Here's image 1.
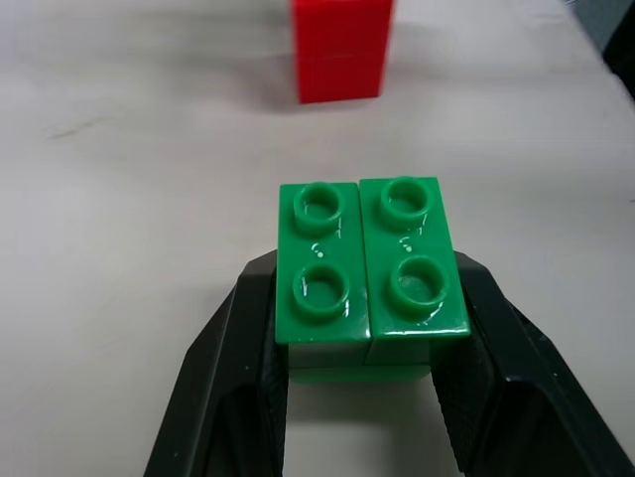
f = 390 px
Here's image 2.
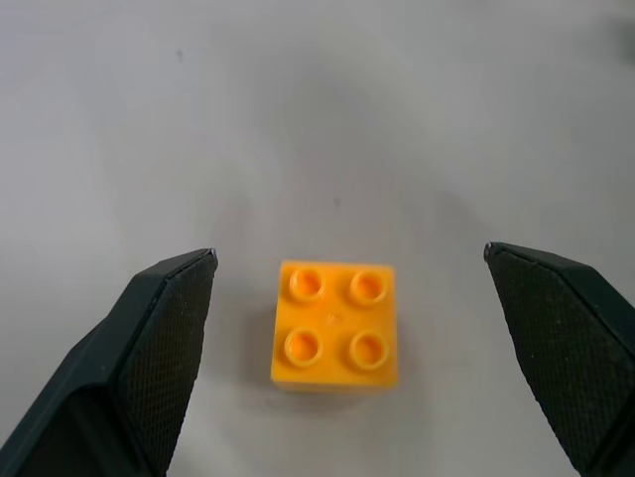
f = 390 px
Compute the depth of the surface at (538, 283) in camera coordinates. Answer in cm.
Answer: 7.9 cm
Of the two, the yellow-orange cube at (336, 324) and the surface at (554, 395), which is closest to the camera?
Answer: The surface at (554, 395)
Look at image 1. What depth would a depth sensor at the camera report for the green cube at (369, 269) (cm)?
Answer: 7.1 cm
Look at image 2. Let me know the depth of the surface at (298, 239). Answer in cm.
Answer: 14.8 cm
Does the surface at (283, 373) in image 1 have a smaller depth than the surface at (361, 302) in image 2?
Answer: Yes
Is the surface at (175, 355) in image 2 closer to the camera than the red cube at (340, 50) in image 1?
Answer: Yes
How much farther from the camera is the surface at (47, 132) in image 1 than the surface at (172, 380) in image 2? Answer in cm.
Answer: 6.9 cm
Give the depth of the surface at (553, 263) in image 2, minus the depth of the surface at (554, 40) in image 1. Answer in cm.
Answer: -9.2 cm
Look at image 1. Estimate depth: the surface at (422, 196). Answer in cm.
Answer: 7.7 cm
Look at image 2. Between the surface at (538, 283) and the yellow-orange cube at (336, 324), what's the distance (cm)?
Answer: 5.1 cm
